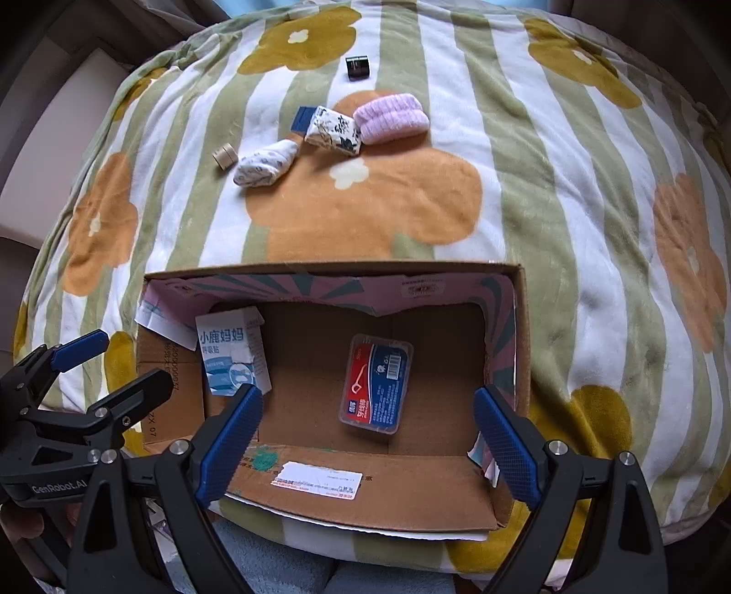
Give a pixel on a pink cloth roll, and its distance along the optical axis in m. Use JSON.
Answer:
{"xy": [391, 118], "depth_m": 0.246}

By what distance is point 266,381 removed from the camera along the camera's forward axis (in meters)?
0.25

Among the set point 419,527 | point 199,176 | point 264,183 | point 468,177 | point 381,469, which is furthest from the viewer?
point 199,176

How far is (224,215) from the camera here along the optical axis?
30.2 centimetres

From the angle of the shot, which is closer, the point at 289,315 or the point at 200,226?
the point at 289,315

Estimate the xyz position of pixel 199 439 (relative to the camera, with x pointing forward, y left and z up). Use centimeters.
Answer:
(7.2, 5.4, -4.1)

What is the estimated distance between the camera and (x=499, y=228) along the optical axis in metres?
0.23

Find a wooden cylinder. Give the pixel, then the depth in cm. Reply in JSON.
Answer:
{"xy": [224, 156], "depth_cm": 30.2}

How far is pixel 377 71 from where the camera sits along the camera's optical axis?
11.48 inches

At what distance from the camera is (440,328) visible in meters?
0.23

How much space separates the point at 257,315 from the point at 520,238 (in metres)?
0.26

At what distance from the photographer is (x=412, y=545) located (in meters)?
0.18

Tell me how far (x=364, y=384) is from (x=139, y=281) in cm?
36.9

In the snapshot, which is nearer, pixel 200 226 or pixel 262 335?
pixel 262 335

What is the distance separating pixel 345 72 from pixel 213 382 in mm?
444

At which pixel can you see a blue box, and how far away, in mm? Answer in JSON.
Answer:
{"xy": [301, 119], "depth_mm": 273}

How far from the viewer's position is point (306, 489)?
0.544 feet

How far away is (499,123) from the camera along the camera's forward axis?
9.84 inches

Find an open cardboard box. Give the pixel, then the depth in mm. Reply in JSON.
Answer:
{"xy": [338, 266], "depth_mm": 164}

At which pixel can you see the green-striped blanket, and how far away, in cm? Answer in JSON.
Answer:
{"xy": [570, 228], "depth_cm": 21.1}

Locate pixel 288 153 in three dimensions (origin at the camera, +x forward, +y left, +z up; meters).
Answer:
(0.280, 0.090, 0.184)

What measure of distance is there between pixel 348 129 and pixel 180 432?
0.38 meters

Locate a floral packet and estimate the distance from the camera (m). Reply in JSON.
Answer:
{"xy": [333, 130], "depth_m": 0.256}
